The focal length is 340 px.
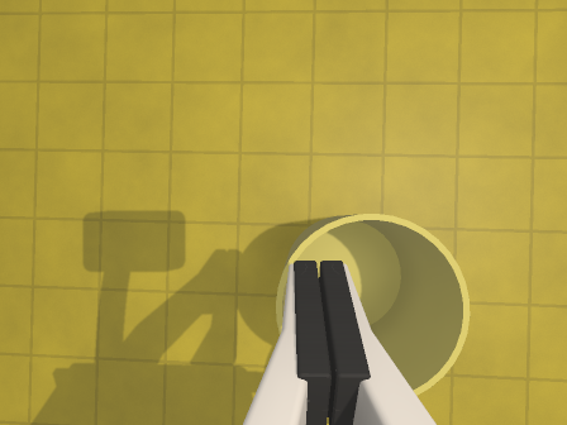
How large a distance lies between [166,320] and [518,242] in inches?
10.88

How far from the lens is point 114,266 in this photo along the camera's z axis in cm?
26.7

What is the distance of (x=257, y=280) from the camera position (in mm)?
261

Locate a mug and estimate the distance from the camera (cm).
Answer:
[395, 289], 25.2 cm

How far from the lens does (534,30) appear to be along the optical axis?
255 mm

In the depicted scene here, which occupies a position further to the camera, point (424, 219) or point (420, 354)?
point (424, 219)

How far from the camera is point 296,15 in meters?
0.264

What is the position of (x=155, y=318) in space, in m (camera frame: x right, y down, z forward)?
(-0.102, 0.084, 0.264)

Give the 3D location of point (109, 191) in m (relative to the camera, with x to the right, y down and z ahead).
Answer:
(-0.139, -0.016, 0.268)

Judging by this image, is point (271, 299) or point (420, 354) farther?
point (271, 299)

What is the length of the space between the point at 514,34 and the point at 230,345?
32.1 cm

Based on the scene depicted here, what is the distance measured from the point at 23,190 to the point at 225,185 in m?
0.166

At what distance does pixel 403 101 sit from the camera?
0.258 meters

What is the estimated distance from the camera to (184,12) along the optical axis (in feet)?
0.879

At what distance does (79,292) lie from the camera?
268 millimetres

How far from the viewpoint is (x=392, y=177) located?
0.845ft

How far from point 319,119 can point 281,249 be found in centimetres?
10.5
